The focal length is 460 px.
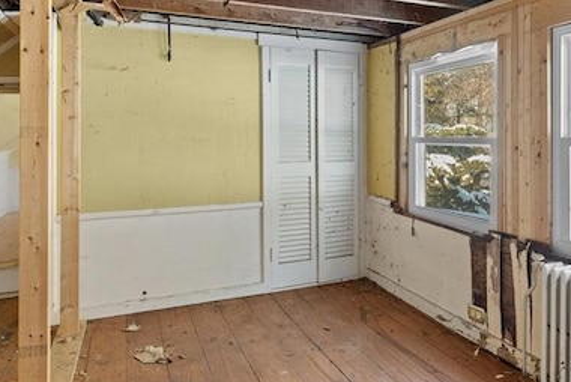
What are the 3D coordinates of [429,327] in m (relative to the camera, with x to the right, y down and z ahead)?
(1.00, 0.93, 3.23)

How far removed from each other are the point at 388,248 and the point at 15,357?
8.67ft

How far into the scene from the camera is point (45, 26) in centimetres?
185

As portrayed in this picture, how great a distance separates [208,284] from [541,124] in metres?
2.70

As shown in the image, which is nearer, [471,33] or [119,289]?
[471,33]

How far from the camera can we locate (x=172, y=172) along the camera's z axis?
3684mm

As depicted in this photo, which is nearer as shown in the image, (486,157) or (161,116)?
(486,157)

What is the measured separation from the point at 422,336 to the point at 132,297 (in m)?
2.10

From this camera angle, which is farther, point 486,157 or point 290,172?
point 290,172

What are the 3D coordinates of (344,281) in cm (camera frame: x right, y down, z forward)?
(55, 80, 421)

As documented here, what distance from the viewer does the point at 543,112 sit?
231 cm

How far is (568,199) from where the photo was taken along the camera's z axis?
2.23 metres

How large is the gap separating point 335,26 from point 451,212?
1681 millimetres

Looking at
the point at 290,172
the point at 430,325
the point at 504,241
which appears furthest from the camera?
the point at 290,172

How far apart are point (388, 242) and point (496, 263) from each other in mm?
1274

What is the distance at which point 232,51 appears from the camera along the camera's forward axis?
3.71m

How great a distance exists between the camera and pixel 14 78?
12.3 feet

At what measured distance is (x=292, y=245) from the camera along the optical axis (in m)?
4.04

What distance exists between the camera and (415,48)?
344 centimetres

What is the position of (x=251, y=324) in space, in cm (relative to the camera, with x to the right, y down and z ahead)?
(-22, 91, 339)

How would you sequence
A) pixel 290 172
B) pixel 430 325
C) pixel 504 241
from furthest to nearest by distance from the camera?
pixel 290 172, pixel 430 325, pixel 504 241

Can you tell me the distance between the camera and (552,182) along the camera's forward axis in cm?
230

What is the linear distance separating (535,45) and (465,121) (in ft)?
2.63
